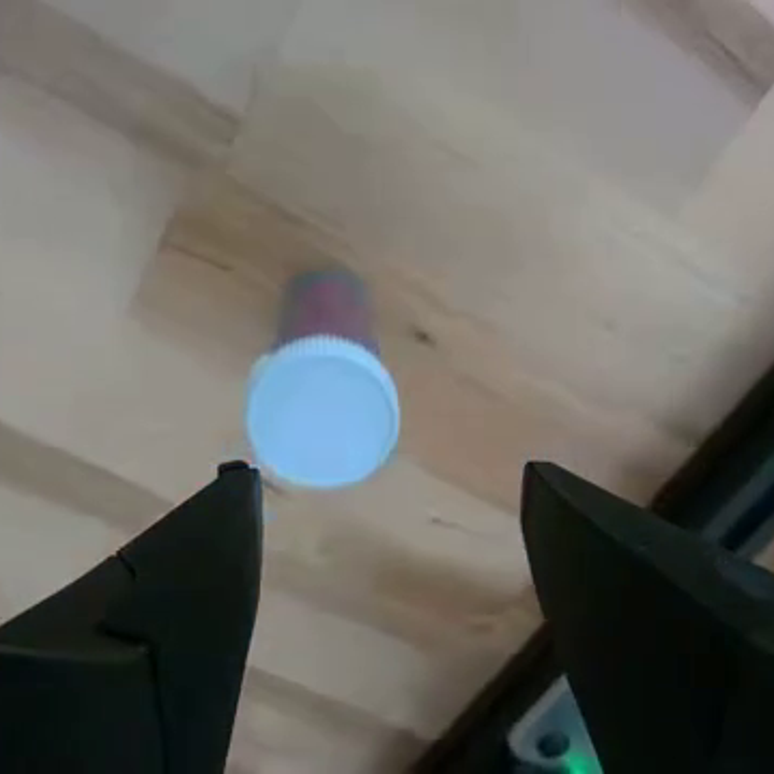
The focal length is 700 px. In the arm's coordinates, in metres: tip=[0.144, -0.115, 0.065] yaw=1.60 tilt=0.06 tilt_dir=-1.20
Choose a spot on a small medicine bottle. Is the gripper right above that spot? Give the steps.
Small medicine bottle: at (323, 388)
Spot straight below the gripper: (398, 341)
Offset right in the image: about -0.015 m
Offset up in the image: about 0.010 m, after correcting for the viewing angle (in raw pixels, the point is below the landing spot)
Image right, in the arm's axes = (cos(yaw), sin(yaw)) = (cos(1.60), sin(1.60)) = (-0.029, 1.000)
Image up, in the arm's axes = (-sin(yaw), cos(yaw)) = (-1.000, -0.029)
Move = offset right * image right + offset up * image up = -0.015 * (-0.029, 1.000) + 0.010 * (-1.000, -0.029) = (-0.010, -0.015) m
Target = tip + move = (0.144, -0.115) + (-0.010, -0.015) = (0.134, -0.130) m
Length of the move = sqrt((-0.010)^2 + (-0.015)^2) = 0.018 m
Lined up (within 0.02 m)? 0.018 < 0.02, so yes
